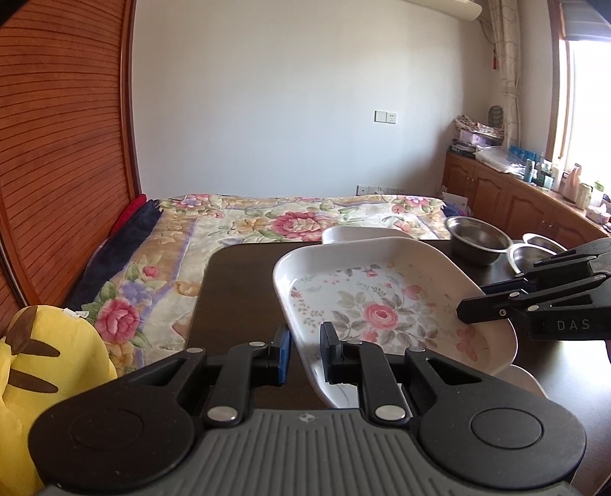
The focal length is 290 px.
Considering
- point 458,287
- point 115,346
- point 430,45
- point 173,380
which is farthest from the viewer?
point 430,45

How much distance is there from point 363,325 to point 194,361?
12.2cm

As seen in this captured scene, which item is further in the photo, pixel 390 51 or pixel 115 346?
pixel 390 51

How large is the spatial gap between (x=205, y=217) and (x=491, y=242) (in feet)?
3.406

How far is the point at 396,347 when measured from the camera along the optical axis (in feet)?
0.550

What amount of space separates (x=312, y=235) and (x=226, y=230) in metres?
0.332

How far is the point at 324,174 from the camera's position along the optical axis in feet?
6.856

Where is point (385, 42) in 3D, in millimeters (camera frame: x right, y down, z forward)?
(567, -1656, 1576)

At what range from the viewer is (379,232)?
45.0 centimetres

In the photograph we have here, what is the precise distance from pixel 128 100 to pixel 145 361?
3.217 feet

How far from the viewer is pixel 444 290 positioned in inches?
8.20

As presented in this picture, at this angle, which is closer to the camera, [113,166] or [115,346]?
[115,346]

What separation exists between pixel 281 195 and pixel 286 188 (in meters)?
0.065

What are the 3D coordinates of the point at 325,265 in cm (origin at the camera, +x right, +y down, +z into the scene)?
(1.3, 0.1, 21.8)

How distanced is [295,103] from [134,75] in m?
1.251

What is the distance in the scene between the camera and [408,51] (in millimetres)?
1617

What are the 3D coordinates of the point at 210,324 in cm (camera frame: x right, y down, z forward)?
(-10.6, 6.4, 29.1)

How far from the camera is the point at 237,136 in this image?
6.064ft

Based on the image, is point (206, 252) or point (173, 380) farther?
point (206, 252)

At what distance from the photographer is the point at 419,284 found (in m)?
0.218

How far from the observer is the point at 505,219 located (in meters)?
1.505

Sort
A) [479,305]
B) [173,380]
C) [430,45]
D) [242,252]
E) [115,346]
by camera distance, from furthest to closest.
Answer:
[430,45]
[115,346]
[242,252]
[479,305]
[173,380]

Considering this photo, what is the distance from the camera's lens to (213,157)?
1.901 metres
